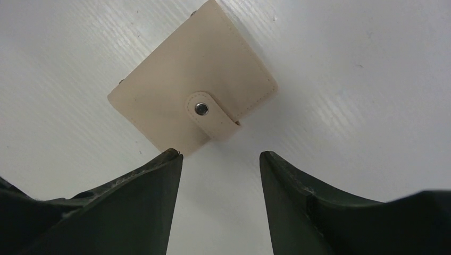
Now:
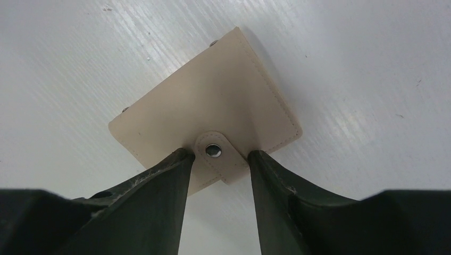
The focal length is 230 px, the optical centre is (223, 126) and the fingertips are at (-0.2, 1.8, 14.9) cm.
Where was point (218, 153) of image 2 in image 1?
[205, 111]
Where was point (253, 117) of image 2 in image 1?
[234, 75]
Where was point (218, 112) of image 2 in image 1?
[203, 73]
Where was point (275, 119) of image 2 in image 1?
[253, 74]
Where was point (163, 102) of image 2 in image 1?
[155, 69]
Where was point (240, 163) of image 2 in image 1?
[227, 121]
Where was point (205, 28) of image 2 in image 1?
[184, 2]
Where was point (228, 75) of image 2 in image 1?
[208, 38]
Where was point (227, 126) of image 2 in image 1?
[211, 85]
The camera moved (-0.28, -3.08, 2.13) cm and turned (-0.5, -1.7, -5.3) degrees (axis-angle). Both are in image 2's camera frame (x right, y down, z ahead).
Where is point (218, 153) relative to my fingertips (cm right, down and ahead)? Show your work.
Match in image 1: (205, 111)
Lens distortion: small
With the camera's turn undone = (205, 111) rotated by (0.5, 1.7, 5.3) degrees = (213, 108)
Parallax in y = 108 - 153 = -45 px
Pixels from centre = 108 - 126 = -18 px
Depth = (focal length * move down - pixels from centre * move ahead) / parallax = (230 * (-3.08) - (-18) * 2.13) / (-45) = (-708.4 - (-38.34)) / (-45) = -670.06 / (-45) = 14.9 cm
Right of the camera = (x - centre x) * depth / focal length = (218 - 223) * 14.9 / 230 = -0.3 cm
Down from the camera = (y - centre y) * depth / focal length = (153 - 126) * 14.9 / 230 = 1.7 cm
Offset = (right, down, depth) - fingertips = (-0.3, 1.7, 14.9) - (-0.2, 1.8, 14.9) = (-0.1, -0.1, 0.0) cm
Would closing now pinch that exact spot? yes
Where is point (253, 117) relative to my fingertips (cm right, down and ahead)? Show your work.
Match in image 1: (234, 75)
Lens distortion: small
With the camera's turn undone = (234, 75) rotated by (0.5, 1.7, 5.3) degrees = (246, 74)
Parallax in y = 74 - 117 = -43 px
Pixels from centre = 74 - 126 = -52 px
Depth = (focal length * move down - pixels from centre * move ahead) / parallax = (230 * (-3.08) - (-52) * 2.13) / (-43) = (-708.4 - (-110.76)) / (-43) = -597.64 / (-43) = 13.9 cm
Right of the camera = (x - centre x) * depth / focal length = (253 - 223) * 13.9 / 230 = 1.8 cm
Down from the camera = (y - centre y) * depth / focal length = (117 - 126) * 13.9 / 230 = -0.5 cm
Offset = (right, down, depth) - fingertips = (1.8, -0.5, 13.9) - (-0.2, 1.8, 14.9) = (2.0, -2.3, -1.0) cm
Would closing now pinch that exact spot? no
